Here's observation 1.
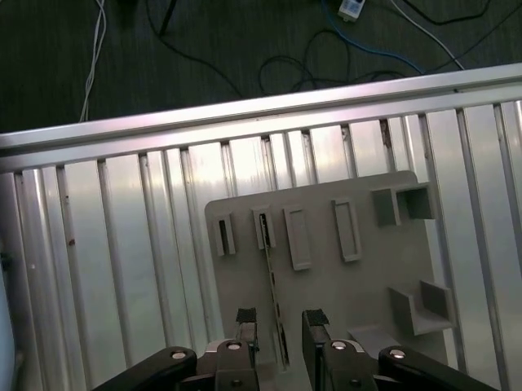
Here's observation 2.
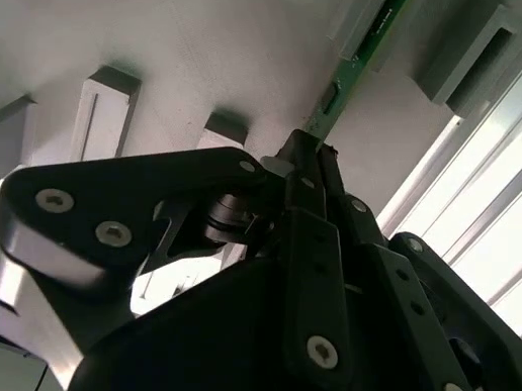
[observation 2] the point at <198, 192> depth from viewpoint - 3.9 inches.
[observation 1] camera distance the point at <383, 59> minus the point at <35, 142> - 34.4 inches.
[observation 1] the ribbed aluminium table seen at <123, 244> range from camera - 12.1 inches.
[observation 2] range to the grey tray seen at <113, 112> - 6.3 inches.
